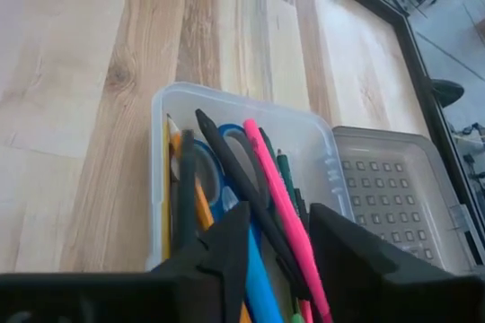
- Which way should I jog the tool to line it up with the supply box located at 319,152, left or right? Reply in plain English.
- Confirmed: right.
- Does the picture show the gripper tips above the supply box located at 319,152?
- No.
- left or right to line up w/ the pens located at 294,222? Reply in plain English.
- Right, as far as I can tell.
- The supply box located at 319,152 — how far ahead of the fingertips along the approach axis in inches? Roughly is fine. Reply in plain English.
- Something like 5 in.
